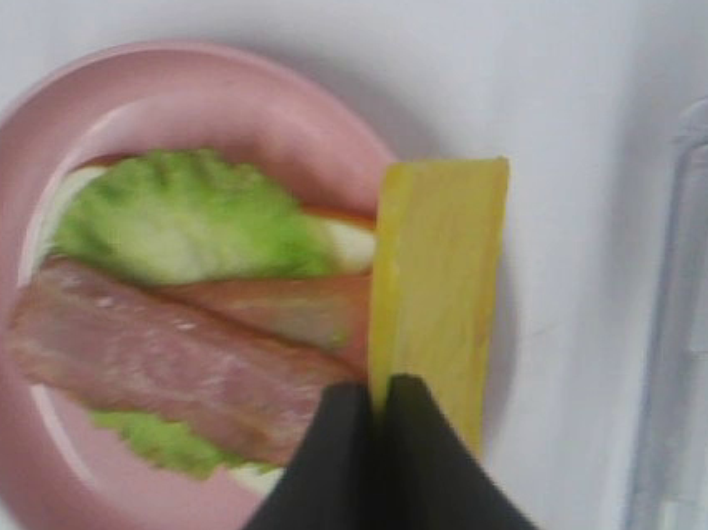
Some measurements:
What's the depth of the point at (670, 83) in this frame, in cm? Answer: approximately 26.3cm
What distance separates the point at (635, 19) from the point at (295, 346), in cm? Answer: approximately 15.2cm
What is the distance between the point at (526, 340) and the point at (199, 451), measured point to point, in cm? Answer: approximately 12.1cm
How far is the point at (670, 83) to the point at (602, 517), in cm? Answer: approximately 14.5cm
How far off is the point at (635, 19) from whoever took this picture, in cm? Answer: approximately 26.4cm
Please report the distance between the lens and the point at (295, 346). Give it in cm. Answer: approximately 27.0cm
